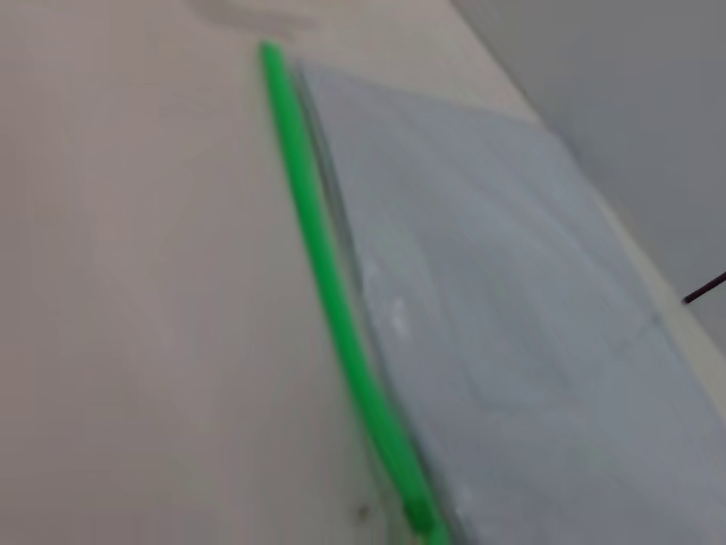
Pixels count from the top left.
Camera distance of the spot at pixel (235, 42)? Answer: 36.8 centimeters
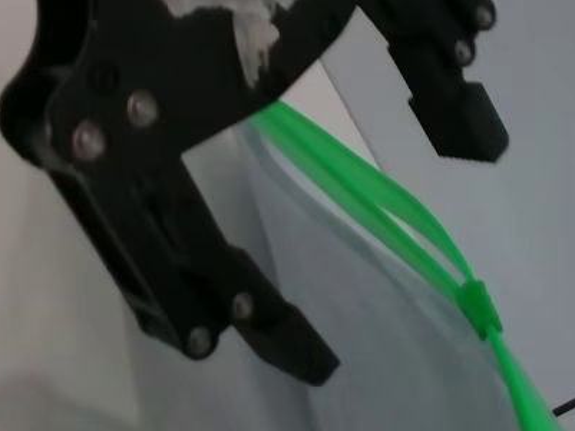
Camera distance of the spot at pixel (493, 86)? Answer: 43.1 centimeters
